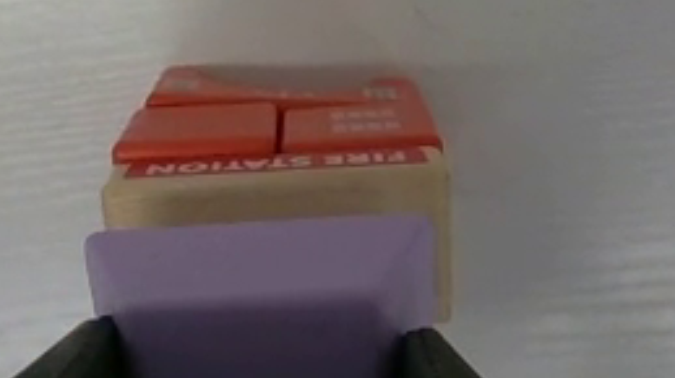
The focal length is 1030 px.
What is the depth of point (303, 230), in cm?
14.7
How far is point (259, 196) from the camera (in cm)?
17.4
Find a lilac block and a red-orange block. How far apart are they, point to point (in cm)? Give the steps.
Lilac block: pixel (261, 329), depth ≈ 13.8 cm
Red-orange block: pixel (186, 134), depth ≈ 19.0 cm
Offset across the image ≈ 3.4 cm
Depth offset = 19.0 − 13.8 = 5.2 cm
Distance = √(offset across the image² + depth offset²) = √(3.4² + 5.2²) = 6.2 cm
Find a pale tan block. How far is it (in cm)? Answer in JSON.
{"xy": [407, 181], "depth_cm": 17.2}
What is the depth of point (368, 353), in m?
0.139
